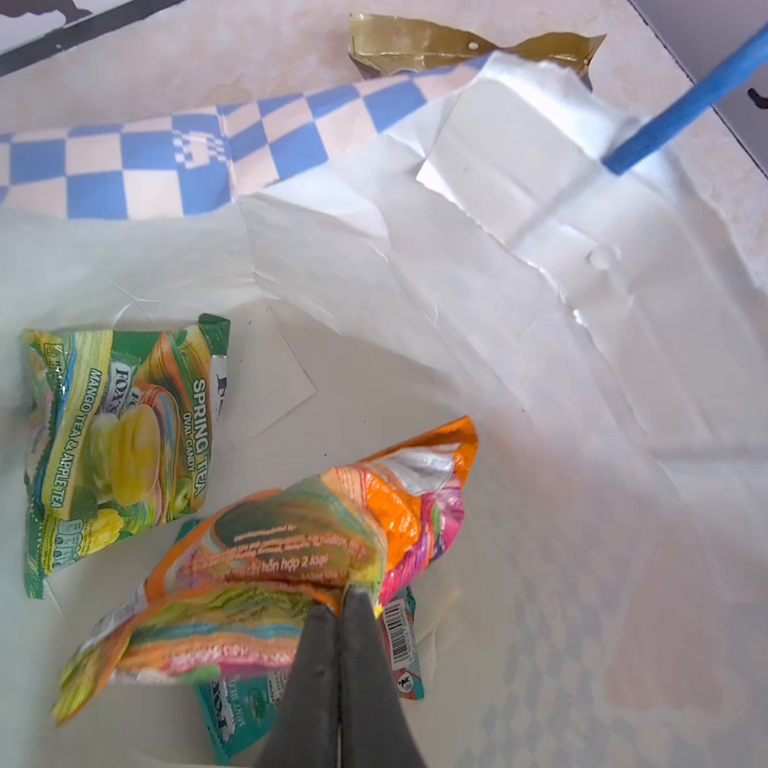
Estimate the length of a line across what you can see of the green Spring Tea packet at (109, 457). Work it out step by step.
Actual size ≈ 9.9 cm
Opposite edges: (26, 457), (210, 457)
Apparent size = 210 − 26 = 184 px
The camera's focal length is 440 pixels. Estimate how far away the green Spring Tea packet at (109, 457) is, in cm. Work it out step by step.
Depth = focal length × actual size / apparent size = 440 × 9.9 / 184 = 23.7 cm
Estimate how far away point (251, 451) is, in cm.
32.5
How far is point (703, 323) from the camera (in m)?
0.107
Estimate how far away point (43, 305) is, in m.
0.190
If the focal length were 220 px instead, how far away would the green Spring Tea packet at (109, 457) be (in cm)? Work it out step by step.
Depth = focal length × actual size / apparent size = 220 × 9.9 / 184 = 11.8 cm
